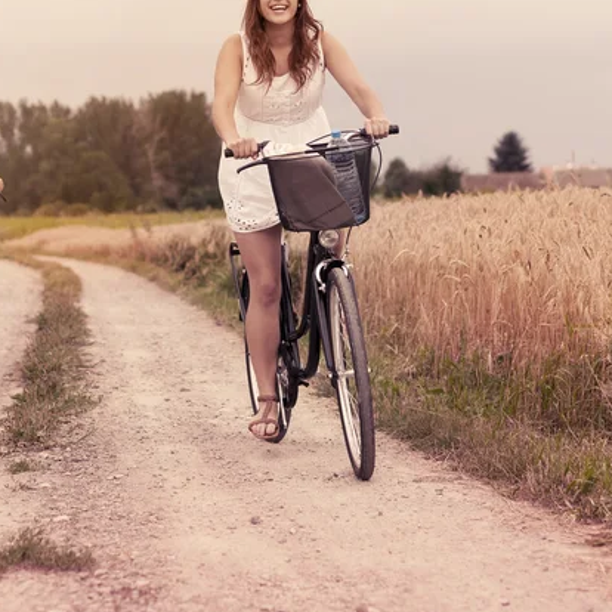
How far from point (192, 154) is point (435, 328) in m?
61.7

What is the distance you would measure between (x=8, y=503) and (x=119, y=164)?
224 feet

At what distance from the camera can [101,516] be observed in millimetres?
4364

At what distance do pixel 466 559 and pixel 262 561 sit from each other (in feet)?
2.35

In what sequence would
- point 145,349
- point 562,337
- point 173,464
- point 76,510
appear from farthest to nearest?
point 145,349 → point 562,337 → point 173,464 → point 76,510

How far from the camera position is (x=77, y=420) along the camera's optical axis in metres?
6.40

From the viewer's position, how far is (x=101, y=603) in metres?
3.29

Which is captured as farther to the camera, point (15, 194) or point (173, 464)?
point (15, 194)

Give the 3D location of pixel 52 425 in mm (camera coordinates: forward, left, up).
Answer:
(6090, 1462, -686)

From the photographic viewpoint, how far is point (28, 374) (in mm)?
7782

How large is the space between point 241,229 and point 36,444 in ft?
5.48

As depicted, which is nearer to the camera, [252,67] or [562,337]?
[252,67]

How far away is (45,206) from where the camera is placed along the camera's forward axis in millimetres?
67813

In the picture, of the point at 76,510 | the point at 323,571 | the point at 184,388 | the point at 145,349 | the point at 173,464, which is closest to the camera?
the point at 323,571

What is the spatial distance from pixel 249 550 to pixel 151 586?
513 millimetres

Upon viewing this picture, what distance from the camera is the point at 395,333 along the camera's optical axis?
8.49 meters

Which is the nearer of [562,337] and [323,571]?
[323,571]

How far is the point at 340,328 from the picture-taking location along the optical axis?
16.5 ft

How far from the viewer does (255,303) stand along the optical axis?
5463 mm

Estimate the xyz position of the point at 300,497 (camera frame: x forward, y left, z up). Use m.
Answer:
(4.64, 0.02, -0.83)

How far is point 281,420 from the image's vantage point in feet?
18.4

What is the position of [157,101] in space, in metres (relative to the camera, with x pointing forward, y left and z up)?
(70.38, 9.88, 13.62)

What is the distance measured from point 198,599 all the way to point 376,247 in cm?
661
